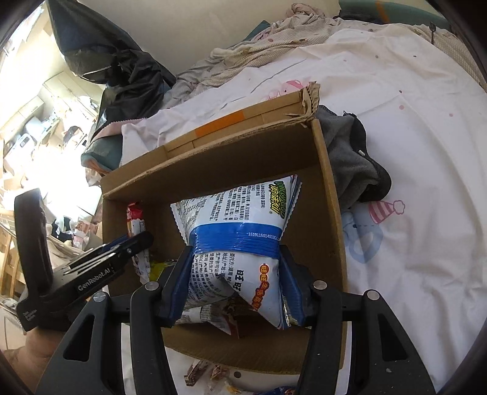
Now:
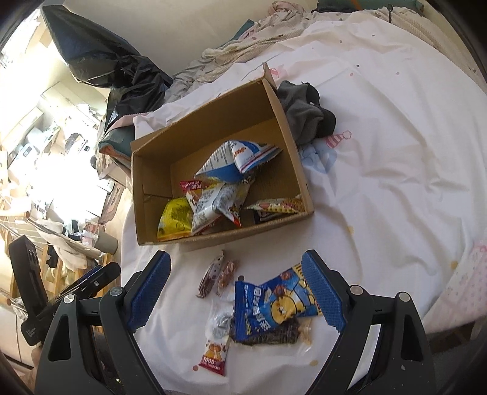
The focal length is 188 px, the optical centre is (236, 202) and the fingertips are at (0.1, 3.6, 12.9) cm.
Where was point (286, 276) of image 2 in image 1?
[291, 394]
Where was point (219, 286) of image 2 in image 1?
[212, 378]
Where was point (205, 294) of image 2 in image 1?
[195, 382]
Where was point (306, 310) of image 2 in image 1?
out of view
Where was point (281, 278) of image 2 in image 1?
[281, 392]
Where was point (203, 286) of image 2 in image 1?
[192, 376]
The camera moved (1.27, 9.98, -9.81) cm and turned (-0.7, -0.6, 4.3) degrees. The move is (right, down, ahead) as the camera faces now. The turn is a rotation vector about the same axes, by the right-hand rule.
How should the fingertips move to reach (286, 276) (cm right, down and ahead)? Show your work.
In image 1: (291, 394)
Lens distortion: too large to triangulate
Depth: about 20.3 cm
Right of the camera: about 6.0 cm
Down from the camera: about 8.8 cm
Offset = (right, down, depth) - fingertips = (6.0, 8.8, 20.3) - (0.1, 3.6, 12.9) = (5.9, 5.2, 7.4) cm
Between the fingers? no
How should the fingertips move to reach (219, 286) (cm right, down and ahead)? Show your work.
In image 1: (212, 378)
Lens distortion: too large to triangulate
Depth: about 25.5 cm
Right of the camera: about -2.4 cm
Down from the camera: about 12.4 cm
Offset = (right, down, depth) - fingertips = (-2.4, 12.4, 25.5) - (0.1, 3.6, 12.9) = (-2.5, 8.8, 12.6) cm
Between the fingers? no
